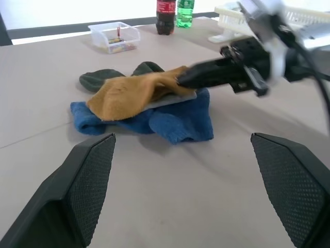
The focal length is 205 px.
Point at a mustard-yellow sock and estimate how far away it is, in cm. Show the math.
Location: (135, 93)
Endpoints: (88, 107), (176, 81)
Span in pixels = √((176 − 88)² + (107 − 81)²) = 92 px
Physical span ≈ 12.5 cm
Distance from the camera = focal length × physical span ÷ span in pixels = 205 × 12.5 ÷ 92 = 27.9 cm
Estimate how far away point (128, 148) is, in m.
0.26
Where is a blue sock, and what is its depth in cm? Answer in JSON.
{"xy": [178, 122], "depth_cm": 26.7}
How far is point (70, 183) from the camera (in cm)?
6.1
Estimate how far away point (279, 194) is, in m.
0.08
